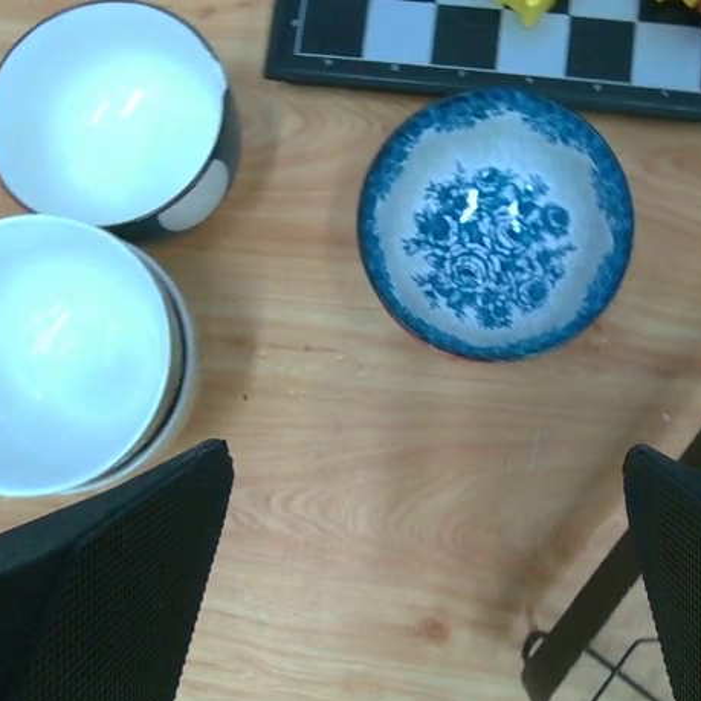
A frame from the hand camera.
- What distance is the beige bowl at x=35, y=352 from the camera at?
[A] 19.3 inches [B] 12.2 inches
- B
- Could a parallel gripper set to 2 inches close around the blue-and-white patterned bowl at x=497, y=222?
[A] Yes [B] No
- B
